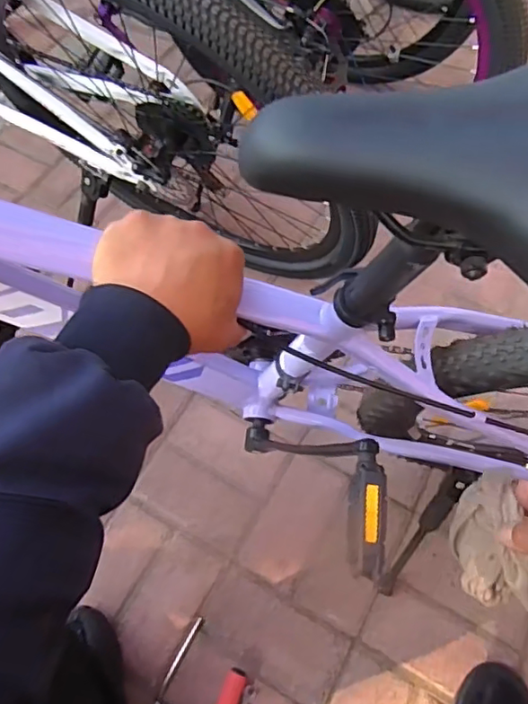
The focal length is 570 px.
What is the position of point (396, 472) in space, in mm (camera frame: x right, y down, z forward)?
(201, 182, 890)

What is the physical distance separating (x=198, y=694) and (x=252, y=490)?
10.96 inches

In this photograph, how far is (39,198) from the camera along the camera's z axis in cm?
115.9

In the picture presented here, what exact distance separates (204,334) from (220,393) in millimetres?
252

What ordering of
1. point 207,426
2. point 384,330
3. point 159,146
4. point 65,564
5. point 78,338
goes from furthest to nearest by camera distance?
point 207,426
point 159,146
point 384,330
point 78,338
point 65,564

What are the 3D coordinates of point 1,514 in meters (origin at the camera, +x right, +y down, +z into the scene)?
(-0.118, 0.073, 0.259)

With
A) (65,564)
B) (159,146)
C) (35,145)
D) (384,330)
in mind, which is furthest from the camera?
(35,145)

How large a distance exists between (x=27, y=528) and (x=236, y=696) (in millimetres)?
623

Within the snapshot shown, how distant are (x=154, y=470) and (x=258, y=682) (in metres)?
0.334

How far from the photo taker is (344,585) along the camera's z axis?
84.4 centimetres

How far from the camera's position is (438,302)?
1057 mm

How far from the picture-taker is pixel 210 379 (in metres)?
0.612

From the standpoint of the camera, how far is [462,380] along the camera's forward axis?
1.672 feet

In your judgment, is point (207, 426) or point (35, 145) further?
point (35, 145)

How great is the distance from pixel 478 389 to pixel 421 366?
5.3 centimetres

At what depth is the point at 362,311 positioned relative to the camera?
0.416 meters

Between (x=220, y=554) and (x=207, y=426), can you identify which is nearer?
(x=220, y=554)

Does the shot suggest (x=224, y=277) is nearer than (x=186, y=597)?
Yes

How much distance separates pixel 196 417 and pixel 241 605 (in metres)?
0.299

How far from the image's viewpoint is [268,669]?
803 mm

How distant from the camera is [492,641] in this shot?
2.670 ft

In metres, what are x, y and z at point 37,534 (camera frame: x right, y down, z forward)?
(-0.104, 0.083, 0.265)

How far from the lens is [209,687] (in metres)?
0.791
